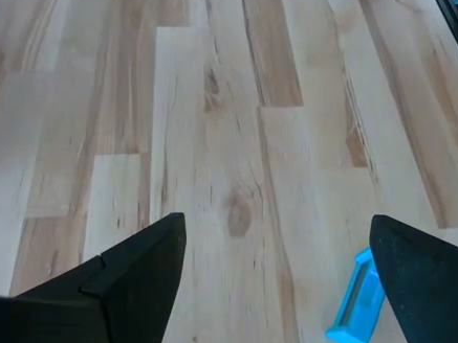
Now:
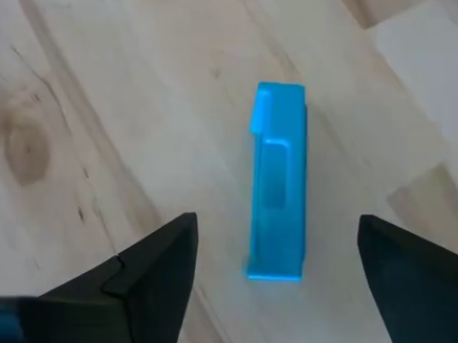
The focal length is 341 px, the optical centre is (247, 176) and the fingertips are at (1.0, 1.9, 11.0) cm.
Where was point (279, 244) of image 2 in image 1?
[360, 324]
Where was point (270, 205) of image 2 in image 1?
[363, 304]
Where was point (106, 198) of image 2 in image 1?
[269, 259]
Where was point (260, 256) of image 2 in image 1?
[349, 327]
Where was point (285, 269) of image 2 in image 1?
[359, 336]
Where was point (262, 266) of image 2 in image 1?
[349, 331]
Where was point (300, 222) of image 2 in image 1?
[374, 318]
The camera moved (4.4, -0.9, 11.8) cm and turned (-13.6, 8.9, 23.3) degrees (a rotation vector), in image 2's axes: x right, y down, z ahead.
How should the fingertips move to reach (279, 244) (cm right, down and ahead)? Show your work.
Same point in image 1: (360, 324)
Lens distortion: small
Corrected for the turn = (360, 324) rotated by (13.6, -8.9, -23.3) degrees = (329, 193)
Shift in y = 193 - 244 = -51 px
Pixels from centre = 193 - 176 = 17 px
Depth = (focal length * move down - pixels from centre * move ahead) / shift = (341 * (-0.9) - 17 * 11.8) / (-51) = (-306.9 - 200.6) / (-51) = -507.5 / (-51) = 10.0 cm
Right of the camera = (x - centre x) * depth / focal length = (279 - 247) * 10.0 / 341 = 0.9 cm
Down from the camera = (y - centre y) * depth / focal length = (244 - 176) * 10.0 / 341 = 2.0 cm
From the fingertips = (right, down, depth) - fingertips = (0.9, 2.0, 10.0) - (1.0, 1.9, 11.0) = (-0.1, 0.1, -1.0) cm
Would the fingertips close on that exact spot? yes
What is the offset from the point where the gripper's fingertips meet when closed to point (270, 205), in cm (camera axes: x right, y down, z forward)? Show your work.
Same point in image 1: (363, 304)
Lens distortion: small
Corrected for the turn = (363, 304) rotated by (13.6, -8.9, -23.3) degrees = (326, 176)
Shift in x = 326 - 270 = 56 px
Pixels from centre = 326 - 247 = 79 px
Depth = (focal length * move right - pixels from centre * move ahead) / shift = (341 * 4.4 - 79 * 11.8) / 56 = (1500.4 - 932.2) / 56 = 568.2 / 56 = 10.1 cm
Right of the camera = (x - centre x) * depth / focal length = (270 - 247) * 10.1 / 341 = 0.7 cm
Down from the camera = (y - centre y) * depth / focal length = (205 - 176) * 10.1 / 341 = 0.9 cm
From the fingertips = (right, down, depth) - fingertips = (0.7, 0.9, 10.1) - (1.0, 1.9, 11.0) = (-0.3, -1.0, -0.9) cm
Would the fingertips close on that exact spot? maybe
